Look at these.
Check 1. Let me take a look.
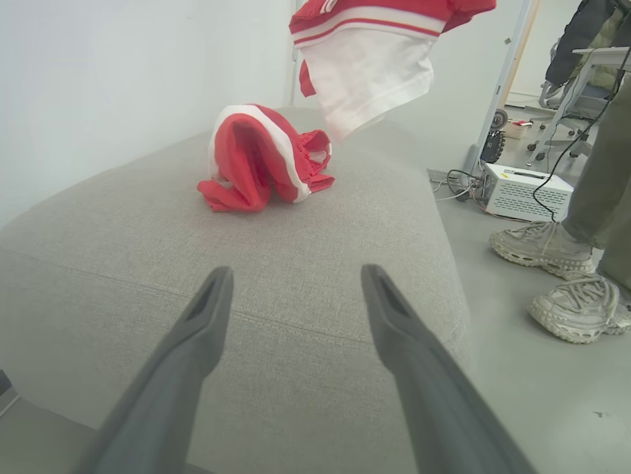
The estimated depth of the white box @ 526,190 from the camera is 1158 millimeters.
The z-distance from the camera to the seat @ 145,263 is 293 millimeters.
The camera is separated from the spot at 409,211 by 414 millimeters.
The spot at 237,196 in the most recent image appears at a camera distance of 331 millimeters.
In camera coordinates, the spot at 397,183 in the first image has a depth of 482 millimeters.
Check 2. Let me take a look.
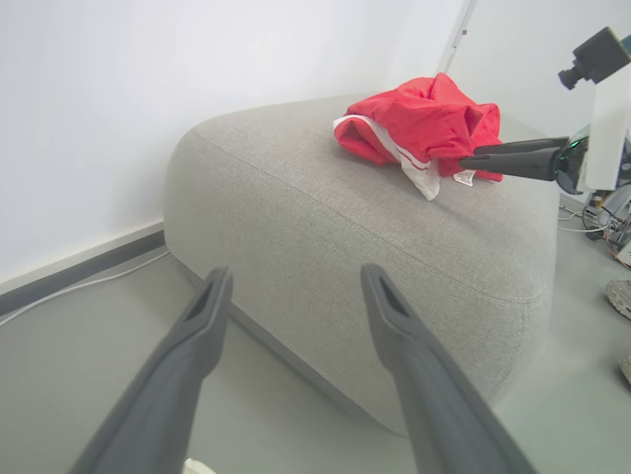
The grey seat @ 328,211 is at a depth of 367 millimeters.
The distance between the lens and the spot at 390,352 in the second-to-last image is 82 millimeters.
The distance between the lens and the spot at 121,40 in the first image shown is 540 millimeters.
